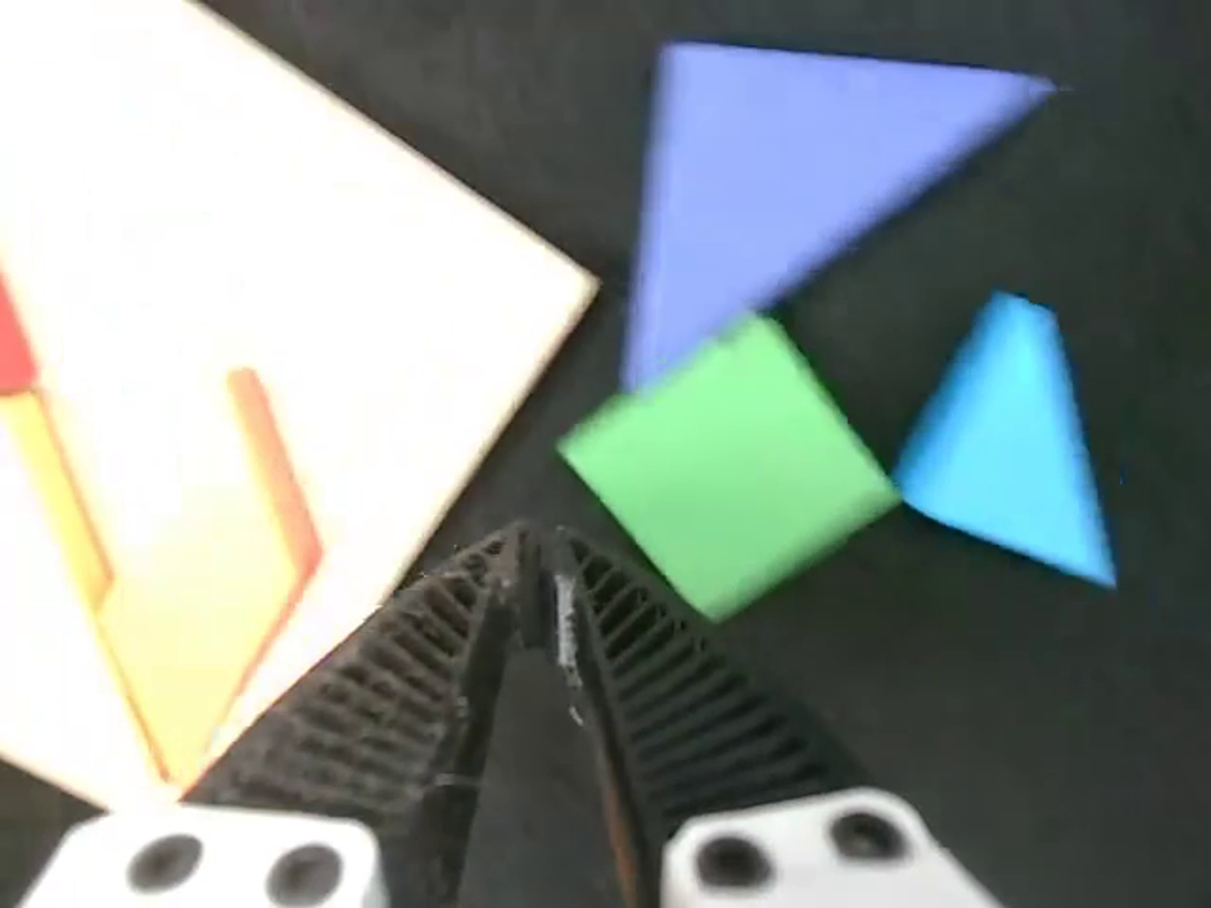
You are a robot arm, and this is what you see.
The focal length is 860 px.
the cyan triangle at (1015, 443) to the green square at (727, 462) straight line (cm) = 4.3
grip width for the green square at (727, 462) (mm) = 38
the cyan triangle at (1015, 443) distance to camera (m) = 0.130
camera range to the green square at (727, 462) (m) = 0.134
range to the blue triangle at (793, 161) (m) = 0.119
